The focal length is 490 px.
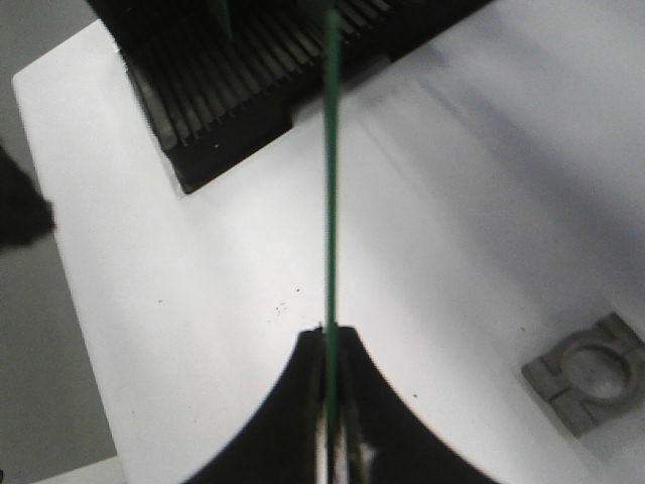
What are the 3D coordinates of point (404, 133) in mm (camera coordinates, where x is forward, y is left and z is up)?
(302, -48, 60)

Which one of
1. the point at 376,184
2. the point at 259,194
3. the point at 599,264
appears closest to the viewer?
the point at 599,264

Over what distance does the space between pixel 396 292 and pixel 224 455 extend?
0.201m

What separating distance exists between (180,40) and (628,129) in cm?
32.4

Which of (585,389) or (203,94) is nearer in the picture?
(585,389)

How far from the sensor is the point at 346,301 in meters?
0.269

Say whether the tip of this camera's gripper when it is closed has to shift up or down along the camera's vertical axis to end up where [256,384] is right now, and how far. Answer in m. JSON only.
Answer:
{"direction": "down", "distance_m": 0.050}

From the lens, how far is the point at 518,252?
0.252 metres

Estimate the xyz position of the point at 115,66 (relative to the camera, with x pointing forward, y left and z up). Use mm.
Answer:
(434, 184, 144)

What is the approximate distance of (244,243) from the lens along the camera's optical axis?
12.07 inches

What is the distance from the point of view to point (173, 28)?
1.348 feet

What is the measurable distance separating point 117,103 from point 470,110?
0.935 ft

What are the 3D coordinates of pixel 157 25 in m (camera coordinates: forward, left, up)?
(0.411, 0.140, 0.170)

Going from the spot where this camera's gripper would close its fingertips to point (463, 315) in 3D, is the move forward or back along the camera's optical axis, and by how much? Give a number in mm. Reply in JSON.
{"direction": "forward", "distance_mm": 131}

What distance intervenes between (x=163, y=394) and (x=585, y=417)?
0.215 m

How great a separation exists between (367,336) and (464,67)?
0.177 metres

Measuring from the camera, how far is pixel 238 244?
1.009 feet

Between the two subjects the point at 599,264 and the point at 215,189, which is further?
the point at 215,189

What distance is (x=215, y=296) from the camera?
297 mm

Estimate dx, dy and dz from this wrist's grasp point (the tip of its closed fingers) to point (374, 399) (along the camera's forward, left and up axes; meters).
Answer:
(-0.035, -0.007, 0.004)

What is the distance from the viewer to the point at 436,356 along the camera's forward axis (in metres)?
0.244

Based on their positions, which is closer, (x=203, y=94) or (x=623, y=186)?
(x=623, y=186)

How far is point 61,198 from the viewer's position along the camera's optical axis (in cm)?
38.3

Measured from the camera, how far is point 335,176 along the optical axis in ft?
0.993

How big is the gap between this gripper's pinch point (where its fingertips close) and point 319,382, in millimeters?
29

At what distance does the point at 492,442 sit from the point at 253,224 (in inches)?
7.04

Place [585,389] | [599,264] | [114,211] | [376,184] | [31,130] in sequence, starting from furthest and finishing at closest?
1. [31,130]
2. [114,211]
3. [376,184]
4. [599,264]
5. [585,389]
